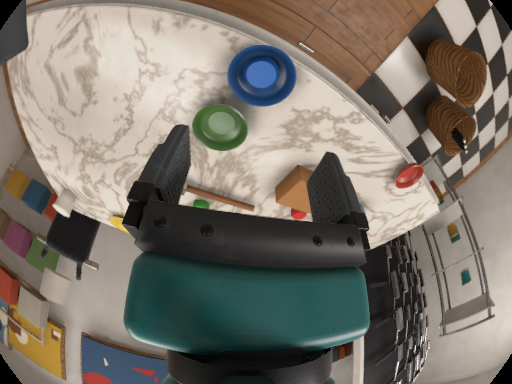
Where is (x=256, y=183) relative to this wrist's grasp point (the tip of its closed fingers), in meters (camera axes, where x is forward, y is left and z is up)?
(0.335, -0.002, -0.004)

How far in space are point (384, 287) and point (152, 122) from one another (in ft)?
6.039

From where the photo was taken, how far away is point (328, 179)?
0.115m

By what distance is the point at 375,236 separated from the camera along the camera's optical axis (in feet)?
2.536

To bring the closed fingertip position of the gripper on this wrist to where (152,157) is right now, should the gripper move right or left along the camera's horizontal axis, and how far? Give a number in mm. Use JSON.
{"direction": "left", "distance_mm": 54}

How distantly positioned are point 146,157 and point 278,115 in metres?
0.325

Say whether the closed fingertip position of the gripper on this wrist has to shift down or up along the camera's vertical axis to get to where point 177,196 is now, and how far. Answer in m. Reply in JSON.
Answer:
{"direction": "down", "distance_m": 0.028}

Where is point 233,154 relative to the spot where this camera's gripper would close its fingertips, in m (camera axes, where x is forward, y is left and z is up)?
(0.257, 0.048, 0.056)

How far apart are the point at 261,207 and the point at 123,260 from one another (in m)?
1.994

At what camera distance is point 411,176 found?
398 mm

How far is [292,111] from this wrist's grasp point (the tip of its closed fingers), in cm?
21.7

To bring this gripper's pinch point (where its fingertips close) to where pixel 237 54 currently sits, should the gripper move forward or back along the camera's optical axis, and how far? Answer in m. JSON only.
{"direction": "forward", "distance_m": 0.068}

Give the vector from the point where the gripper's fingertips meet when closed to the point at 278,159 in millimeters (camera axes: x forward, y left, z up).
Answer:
(266, -50, 46)

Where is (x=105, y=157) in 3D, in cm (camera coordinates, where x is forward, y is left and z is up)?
(38.0, 41.9, 9.6)

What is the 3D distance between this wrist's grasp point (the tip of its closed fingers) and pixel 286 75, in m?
0.190

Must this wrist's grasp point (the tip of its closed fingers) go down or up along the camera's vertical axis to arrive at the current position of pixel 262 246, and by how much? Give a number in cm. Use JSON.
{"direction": "down", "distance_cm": 4.5}

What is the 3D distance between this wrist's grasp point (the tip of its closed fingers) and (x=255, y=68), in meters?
0.170

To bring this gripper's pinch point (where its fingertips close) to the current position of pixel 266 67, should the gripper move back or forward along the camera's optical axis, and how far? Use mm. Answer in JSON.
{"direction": "forward", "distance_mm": 84}

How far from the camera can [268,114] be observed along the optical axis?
30.6 cm

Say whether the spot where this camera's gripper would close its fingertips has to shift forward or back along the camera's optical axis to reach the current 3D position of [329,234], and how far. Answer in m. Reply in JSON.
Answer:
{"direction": "back", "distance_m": 0.057}
